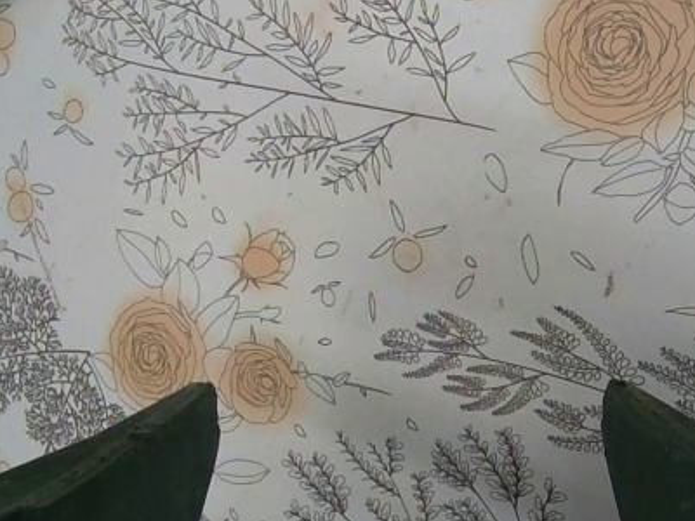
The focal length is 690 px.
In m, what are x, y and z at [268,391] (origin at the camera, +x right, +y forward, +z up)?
(-0.024, 0.215, -0.041)

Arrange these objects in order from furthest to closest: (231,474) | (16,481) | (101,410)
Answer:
(101,410) > (231,474) > (16,481)

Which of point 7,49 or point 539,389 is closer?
point 539,389

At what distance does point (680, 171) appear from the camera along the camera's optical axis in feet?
0.53

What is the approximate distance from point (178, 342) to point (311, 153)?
0.08 m

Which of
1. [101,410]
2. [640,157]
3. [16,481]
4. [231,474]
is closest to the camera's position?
[16,481]

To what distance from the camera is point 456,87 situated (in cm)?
18.5

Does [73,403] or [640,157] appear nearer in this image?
[640,157]

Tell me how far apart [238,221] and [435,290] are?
68 millimetres

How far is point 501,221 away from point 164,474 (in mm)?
107

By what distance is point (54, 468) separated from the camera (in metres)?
0.10

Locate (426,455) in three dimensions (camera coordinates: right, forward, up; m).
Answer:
(0.023, 0.192, -0.056)

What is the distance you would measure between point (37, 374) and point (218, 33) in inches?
5.52

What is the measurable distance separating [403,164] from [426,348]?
5.2cm

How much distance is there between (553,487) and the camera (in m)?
0.18

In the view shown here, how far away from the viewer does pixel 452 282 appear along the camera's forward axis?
7.37 inches

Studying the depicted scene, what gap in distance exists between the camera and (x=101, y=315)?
24.5 centimetres

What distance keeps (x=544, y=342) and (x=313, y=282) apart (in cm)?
7.1

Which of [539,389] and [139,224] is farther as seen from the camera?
[139,224]

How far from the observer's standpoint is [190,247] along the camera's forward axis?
22.7 cm

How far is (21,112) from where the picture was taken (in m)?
0.26

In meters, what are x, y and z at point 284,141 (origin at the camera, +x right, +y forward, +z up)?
(-0.018, 0.210, 0.035)

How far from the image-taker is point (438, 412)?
190 mm
